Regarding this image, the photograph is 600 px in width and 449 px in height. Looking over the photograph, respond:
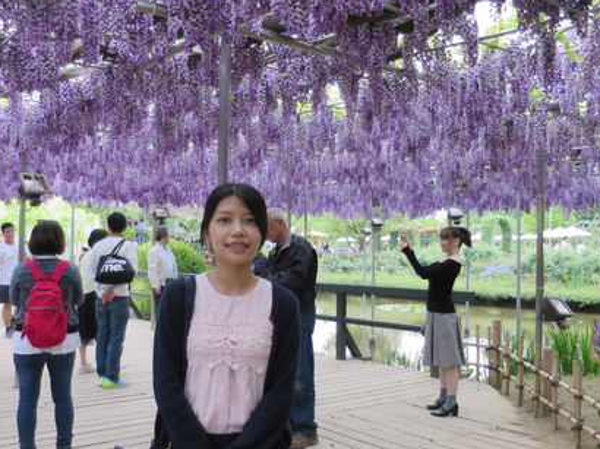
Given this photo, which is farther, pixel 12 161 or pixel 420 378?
pixel 12 161

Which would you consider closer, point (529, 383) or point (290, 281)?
point (290, 281)

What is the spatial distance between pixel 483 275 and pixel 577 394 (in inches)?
687

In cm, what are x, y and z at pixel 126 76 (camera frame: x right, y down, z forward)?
(-161, -137, 571)

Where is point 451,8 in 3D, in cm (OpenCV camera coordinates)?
(83, -120, 357)

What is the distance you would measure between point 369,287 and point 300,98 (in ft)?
7.57

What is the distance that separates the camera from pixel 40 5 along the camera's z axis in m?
3.87

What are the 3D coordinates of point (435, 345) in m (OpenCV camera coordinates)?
(0.88, 0.80, 4.25)

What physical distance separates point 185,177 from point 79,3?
862cm

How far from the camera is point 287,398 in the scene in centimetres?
140

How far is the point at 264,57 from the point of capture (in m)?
5.35

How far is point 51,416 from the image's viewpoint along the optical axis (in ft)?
12.8

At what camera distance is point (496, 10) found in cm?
389

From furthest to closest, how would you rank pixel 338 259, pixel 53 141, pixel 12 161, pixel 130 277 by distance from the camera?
pixel 338 259 → pixel 12 161 → pixel 53 141 → pixel 130 277

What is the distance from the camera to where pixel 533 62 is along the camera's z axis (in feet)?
18.1

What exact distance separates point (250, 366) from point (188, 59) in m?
4.61

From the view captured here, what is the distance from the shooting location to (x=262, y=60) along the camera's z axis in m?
4.98

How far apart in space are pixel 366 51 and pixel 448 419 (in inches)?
98.7

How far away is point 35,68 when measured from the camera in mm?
5097

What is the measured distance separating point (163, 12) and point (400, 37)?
2.45 metres

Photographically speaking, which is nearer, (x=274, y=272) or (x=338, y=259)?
(x=274, y=272)

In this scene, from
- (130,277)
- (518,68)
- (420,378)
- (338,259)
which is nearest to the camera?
(130,277)

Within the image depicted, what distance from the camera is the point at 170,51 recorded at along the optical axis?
4.76 meters
